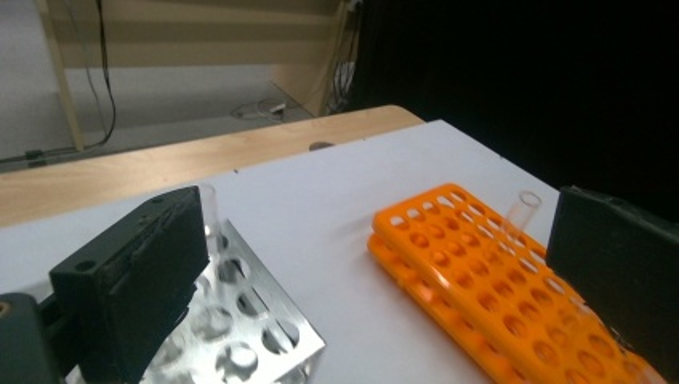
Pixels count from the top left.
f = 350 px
Operator: Looking at this photo, is the spot at pixel [449, 196] or the spot at pixel [39, 85] farther from where the picture was taken?
Robot: The spot at pixel [39, 85].
Operator: camera to the spot at pixel [476, 335] distance pls
Robot: Approximately 25.6 centimeters.
Operator: From where the camera is, is the spot at pixel [405, 143] the more distant one compared to the spot at pixel [327, 228]? True or false?
Robot: True.
Operator: Quick one: depth of the spot at pixel [28, 106]?
Robot: Approximately 154.4 centimeters.
Operator: What is the depth value of the spot at pixel [106, 68]?
Robot: Approximately 124.9 centimeters.
